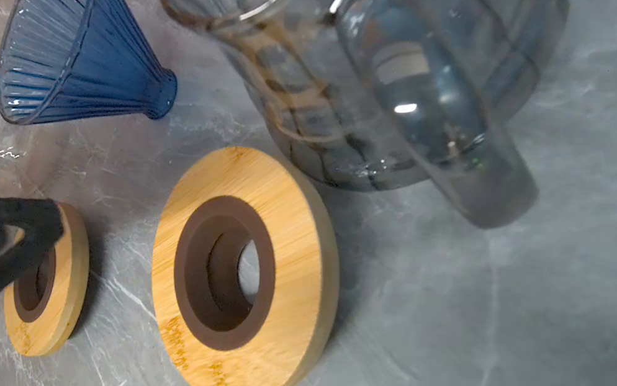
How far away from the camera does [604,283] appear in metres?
0.131

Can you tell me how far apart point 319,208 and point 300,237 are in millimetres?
13

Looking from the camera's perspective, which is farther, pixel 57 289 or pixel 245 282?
pixel 57 289

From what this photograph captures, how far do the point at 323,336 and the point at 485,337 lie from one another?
52 mm

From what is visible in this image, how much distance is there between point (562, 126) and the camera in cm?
14.6

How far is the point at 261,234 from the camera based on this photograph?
160 mm

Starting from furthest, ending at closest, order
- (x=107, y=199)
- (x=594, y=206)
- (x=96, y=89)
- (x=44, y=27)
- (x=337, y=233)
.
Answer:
(x=107, y=199), (x=44, y=27), (x=96, y=89), (x=337, y=233), (x=594, y=206)

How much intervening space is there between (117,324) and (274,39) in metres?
0.212

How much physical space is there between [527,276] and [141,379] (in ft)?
0.643

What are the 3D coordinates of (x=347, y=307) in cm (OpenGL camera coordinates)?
(1.4, -4.3, -16.8)

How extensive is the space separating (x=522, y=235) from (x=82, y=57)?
18.8cm

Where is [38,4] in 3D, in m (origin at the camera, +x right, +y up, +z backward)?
(-0.155, 0.100, -0.227)

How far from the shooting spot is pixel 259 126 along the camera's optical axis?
0.214m

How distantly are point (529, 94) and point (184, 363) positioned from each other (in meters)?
0.161

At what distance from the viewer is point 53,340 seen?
0.235 meters

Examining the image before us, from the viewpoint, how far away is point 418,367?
0.150 meters

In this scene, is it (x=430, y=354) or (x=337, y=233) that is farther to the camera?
(x=337, y=233)

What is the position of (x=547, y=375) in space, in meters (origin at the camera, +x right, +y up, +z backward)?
(0.069, -0.051, -0.132)

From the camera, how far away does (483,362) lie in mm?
140

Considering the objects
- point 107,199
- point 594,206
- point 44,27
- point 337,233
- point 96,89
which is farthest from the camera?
point 107,199

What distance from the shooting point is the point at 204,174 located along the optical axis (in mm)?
184

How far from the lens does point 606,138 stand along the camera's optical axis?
0.458 feet

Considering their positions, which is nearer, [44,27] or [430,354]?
[430,354]
